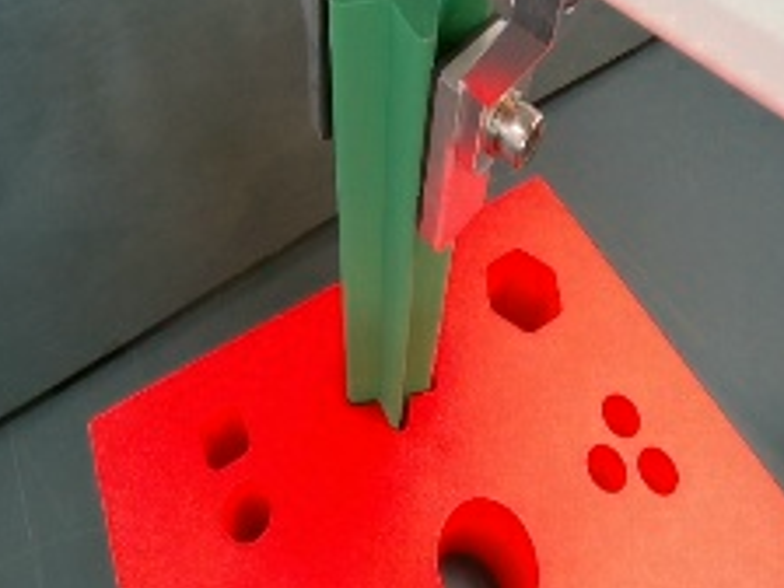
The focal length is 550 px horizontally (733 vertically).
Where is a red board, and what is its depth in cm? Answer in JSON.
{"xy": [642, 558], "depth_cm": 19.5}
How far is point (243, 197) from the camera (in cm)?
30.6
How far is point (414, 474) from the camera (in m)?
0.209
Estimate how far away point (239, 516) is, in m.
0.212
